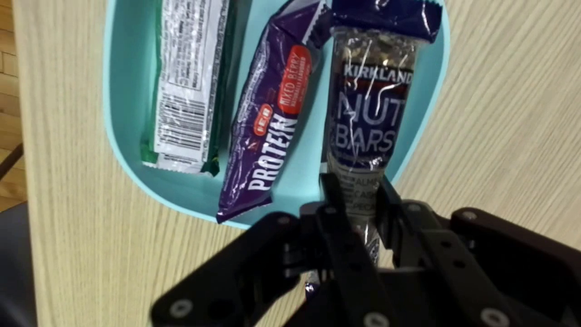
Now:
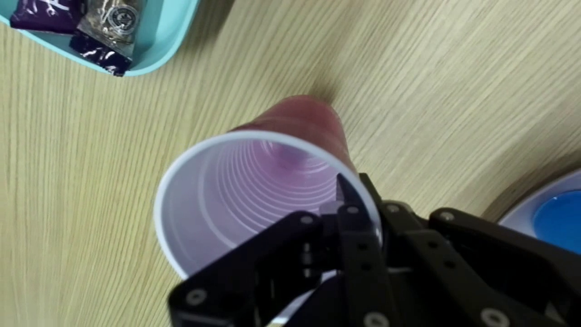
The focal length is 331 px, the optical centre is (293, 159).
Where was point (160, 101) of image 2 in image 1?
hidden
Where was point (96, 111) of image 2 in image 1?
hidden
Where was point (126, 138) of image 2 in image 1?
hidden
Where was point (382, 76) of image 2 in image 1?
[557, 168]
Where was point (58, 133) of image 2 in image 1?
hidden
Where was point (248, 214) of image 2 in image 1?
out of view
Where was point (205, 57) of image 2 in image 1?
hidden
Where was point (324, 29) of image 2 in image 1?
[502, 140]
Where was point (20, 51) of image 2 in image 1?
[169, 228]
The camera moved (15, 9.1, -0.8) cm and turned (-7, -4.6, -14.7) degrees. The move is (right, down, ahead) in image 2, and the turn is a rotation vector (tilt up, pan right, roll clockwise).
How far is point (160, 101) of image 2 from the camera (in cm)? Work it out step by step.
In image 1: hidden, so can't triangulate
Depth by eye ≈ 28.8 cm
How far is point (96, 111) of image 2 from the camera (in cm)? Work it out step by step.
In image 1: hidden, so can't triangulate
Depth by eye ≈ 30.5 cm
